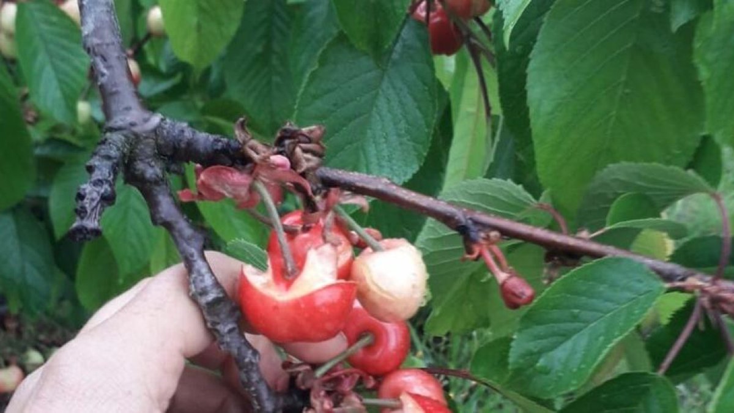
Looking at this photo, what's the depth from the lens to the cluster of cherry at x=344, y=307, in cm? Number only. 27
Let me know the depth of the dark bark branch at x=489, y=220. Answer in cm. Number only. 29
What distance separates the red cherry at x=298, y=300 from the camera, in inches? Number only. 11
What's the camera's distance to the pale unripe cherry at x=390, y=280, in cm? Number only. 28
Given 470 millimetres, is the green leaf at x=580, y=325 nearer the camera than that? Yep.
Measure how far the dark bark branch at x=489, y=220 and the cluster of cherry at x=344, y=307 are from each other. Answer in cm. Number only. 4
